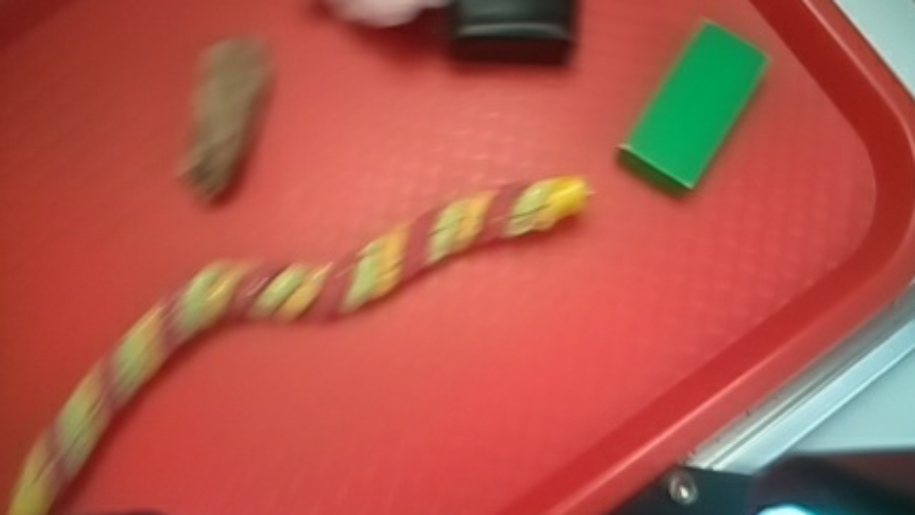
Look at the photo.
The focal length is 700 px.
Q: Give me the depth of the tray.
1: 7.3 cm
2: 25.0 cm
3: 13.5 cm
A: 2
Q: Before I do anything, I need to know how wide the green block is.
1: 1.7 cm
2: 9.1 cm
3: 3.0 cm
4: 5.2 cm
A: 3
Q: Give an estimate of the overall length of the green block.
1: 12.1 cm
2: 6.6 cm
A: 2
